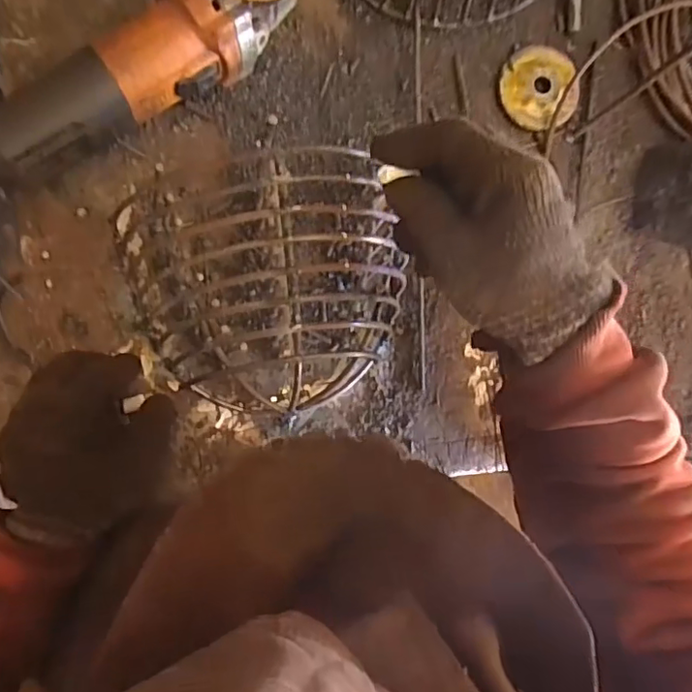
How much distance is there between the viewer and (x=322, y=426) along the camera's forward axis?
47.9 centimetres

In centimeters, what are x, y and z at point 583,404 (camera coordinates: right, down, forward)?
(12.4, 3.3, 31.8)

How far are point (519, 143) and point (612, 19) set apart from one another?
0.135 meters

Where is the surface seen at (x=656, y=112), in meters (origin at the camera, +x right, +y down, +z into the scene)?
(0.272, -0.207, 0.567)

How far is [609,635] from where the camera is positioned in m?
0.323

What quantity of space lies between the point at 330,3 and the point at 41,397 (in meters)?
0.409

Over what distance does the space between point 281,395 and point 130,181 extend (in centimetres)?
22.0

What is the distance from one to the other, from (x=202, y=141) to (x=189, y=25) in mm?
90

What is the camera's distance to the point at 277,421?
0.467 metres

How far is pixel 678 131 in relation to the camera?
0.569 m

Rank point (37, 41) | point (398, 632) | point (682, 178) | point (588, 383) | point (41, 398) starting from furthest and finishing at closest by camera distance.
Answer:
point (682, 178)
point (37, 41)
point (41, 398)
point (588, 383)
point (398, 632)

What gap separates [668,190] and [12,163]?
53.7 centimetres

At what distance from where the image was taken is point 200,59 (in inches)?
16.07

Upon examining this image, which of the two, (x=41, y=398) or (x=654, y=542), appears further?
(x=41, y=398)

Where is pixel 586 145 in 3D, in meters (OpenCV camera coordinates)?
(0.210, -0.178, 0.554)

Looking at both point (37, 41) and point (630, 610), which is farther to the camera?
point (37, 41)

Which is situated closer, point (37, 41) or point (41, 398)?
point (41, 398)

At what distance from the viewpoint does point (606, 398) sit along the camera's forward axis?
31.3 centimetres

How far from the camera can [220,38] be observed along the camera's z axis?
1.328 ft

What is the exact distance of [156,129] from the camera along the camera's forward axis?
1.496ft

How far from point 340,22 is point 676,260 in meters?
0.380

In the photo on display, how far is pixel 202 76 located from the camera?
0.420m

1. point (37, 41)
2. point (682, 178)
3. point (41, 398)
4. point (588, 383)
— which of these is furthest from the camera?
point (682, 178)
